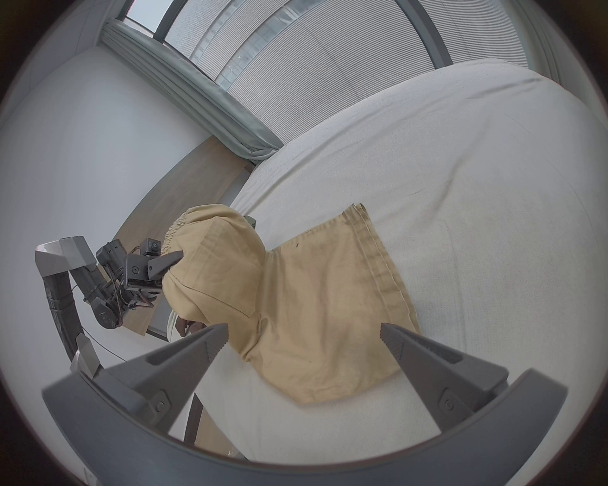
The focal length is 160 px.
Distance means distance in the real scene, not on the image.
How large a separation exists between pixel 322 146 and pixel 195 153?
982mm

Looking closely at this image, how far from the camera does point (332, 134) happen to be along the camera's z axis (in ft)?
2.02

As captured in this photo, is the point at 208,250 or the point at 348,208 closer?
the point at 208,250

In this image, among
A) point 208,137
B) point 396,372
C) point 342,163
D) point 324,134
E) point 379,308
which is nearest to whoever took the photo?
point 396,372

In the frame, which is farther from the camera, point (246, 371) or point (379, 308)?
point (246, 371)

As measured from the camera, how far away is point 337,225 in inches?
10.89

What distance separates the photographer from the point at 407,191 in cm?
22.9

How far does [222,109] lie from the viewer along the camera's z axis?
918mm

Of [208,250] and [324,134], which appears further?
[324,134]

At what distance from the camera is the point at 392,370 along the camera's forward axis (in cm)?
12.4

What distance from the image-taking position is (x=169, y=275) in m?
0.17

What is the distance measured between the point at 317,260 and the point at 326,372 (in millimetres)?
163

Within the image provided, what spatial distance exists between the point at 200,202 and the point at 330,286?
107.3 cm

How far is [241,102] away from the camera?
0.97 metres

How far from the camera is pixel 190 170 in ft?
3.06

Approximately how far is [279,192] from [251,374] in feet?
1.77

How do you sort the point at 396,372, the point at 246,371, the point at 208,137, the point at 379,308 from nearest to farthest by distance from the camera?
the point at 396,372 < the point at 379,308 < the point at 246,371 < the point at 208,137

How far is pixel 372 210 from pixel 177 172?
1199mm

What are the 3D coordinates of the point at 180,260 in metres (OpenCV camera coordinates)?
(-0.162, 0.023, 0.185)

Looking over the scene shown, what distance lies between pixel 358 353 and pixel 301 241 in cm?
21.5

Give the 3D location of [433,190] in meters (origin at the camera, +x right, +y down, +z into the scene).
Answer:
(0.193, -0.078, 0.197)

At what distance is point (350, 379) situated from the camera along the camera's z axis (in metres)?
0.14

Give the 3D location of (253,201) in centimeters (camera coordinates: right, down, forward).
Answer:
(-22.6, -19.1, 72.0)
